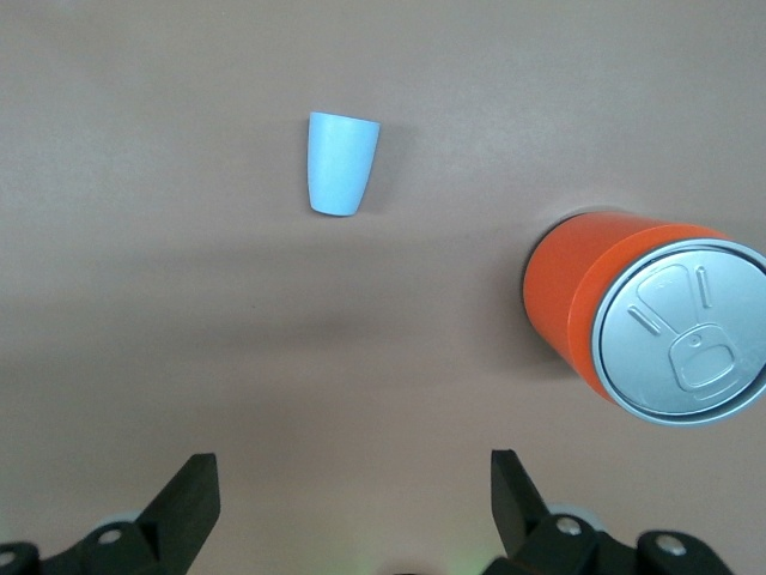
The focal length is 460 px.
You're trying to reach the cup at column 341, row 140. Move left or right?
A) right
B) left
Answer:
B
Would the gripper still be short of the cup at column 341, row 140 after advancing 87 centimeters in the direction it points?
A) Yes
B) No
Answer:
B
